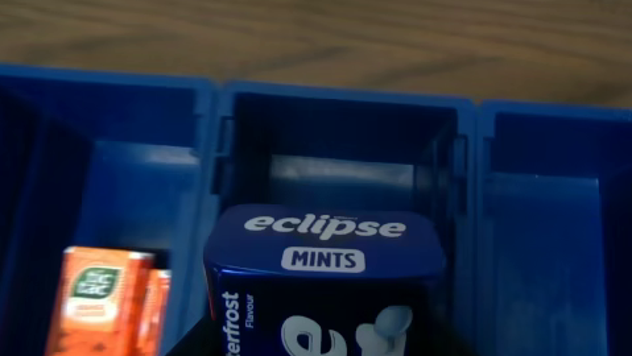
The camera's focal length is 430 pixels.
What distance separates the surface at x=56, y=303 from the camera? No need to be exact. 0.22 m
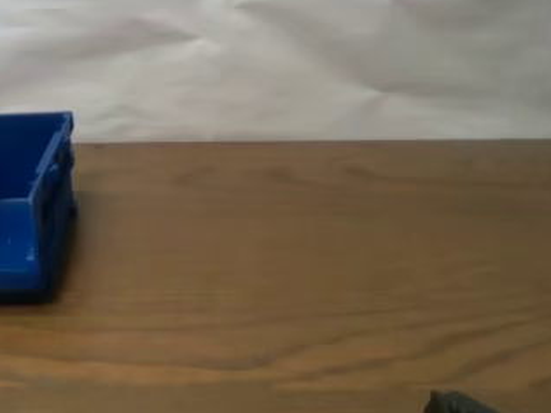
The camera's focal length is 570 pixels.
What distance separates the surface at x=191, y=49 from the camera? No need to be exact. 0.55 m
